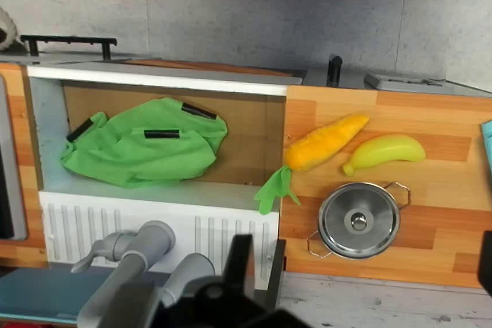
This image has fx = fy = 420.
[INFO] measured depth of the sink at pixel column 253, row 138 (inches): 24
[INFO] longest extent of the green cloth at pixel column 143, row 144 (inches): 10
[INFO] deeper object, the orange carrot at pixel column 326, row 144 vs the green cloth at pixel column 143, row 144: green cloth
